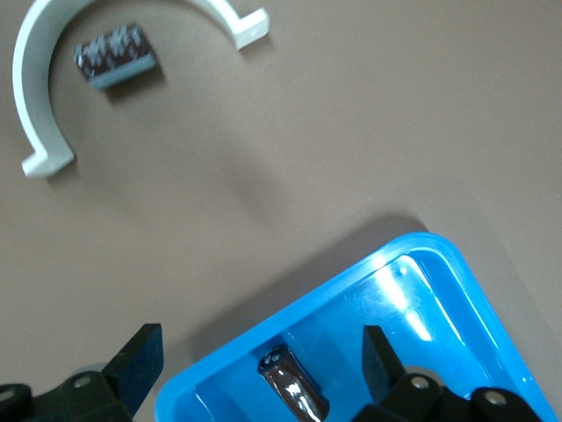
**How far do I need to slide sideways to line up with the white curved bracket? (in inches)**
Left by 5.9 in.

**Would a 2 in advance of the TCP along its approach vector fall short of the white curved bracket?**
Yes.

**gripper cam: up or down to line up with the electrolytic capacitor at (279, 368)?**
Down.

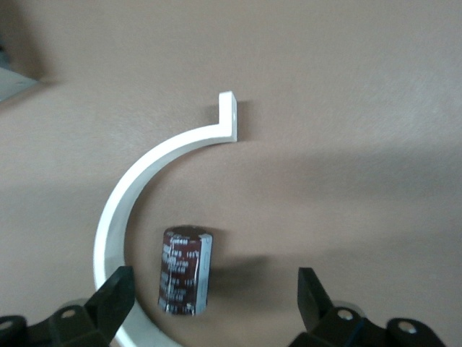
**How far do I need to slide sideways to line up with the white curved bracket? (in inches)**
Left by 2.0 in.

**gripper cam: up or down to line up with the white curved bracket?**
Down.

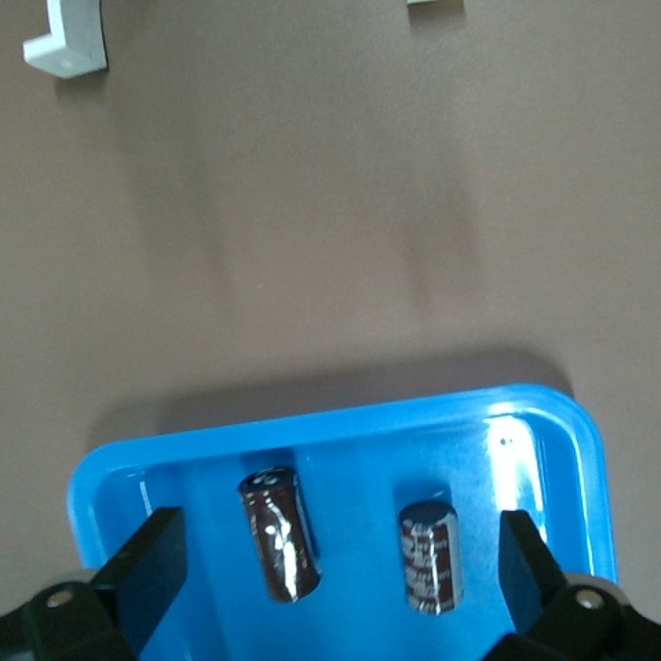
**How far do I need to slide sideways to line up with the tray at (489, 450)? (in inches)**
Right by 2.7 in.

**gripper cam: up or down to line up with the white curved bracket?**
Up.

